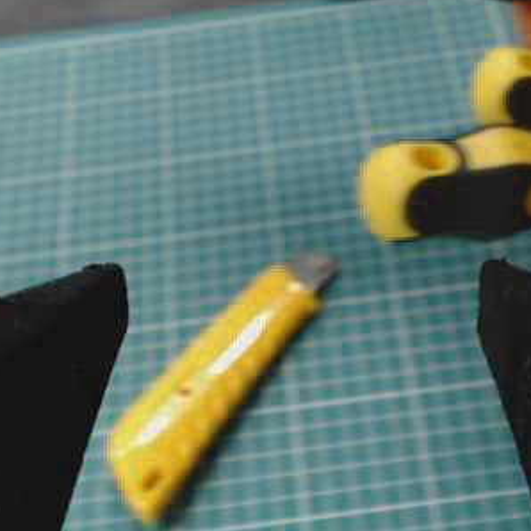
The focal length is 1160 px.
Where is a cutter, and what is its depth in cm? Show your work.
Position in the image: (216, 380)
Endpoints: (182, 351), (247, 400)
Apparent size = √((247 - 182)² + (400 - 351)²) = 81 px
True size ≈ 3.4 cm
Depth = focal length · true size / apparent size = 1160 · 3.4 / 81 = 48.7 cm
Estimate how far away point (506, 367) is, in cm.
14.1
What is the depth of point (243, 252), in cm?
51.2
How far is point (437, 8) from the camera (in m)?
0.598
